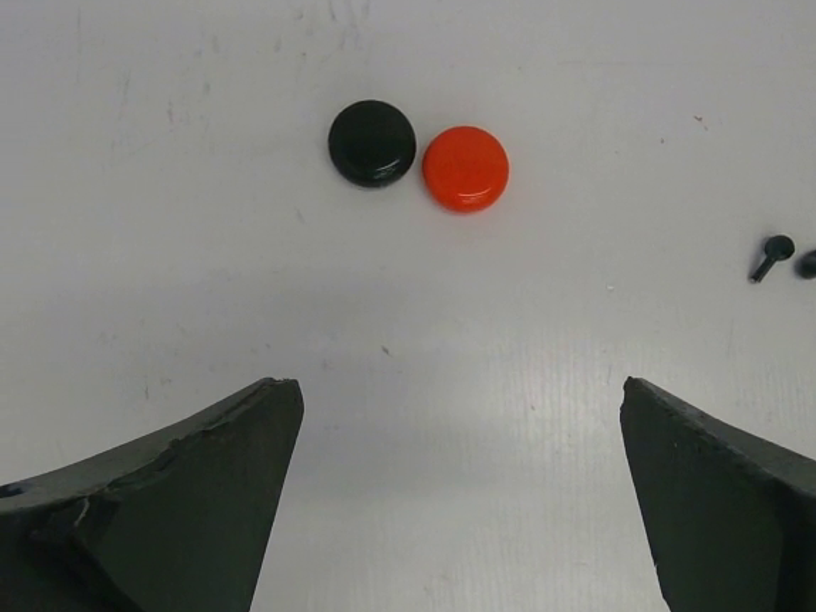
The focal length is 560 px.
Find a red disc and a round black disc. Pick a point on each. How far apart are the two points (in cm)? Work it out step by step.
Red disc: pixel (465, 161), depth: about 30.9 cm
Round black disc: pixel (371, 135), depth: about 30.6 cm
Difference across the image: about 5.3 cm
Depth difference = 30.9 - 30.6 = 0.3 cm
Straight-line distance = sqrt(difference across the image^2 + depth difference^2) = sqrt(5.3^2 + 0.3^2) = 5.3 cm
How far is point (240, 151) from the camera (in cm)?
31.9
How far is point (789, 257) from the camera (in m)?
0.34
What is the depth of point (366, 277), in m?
0.32
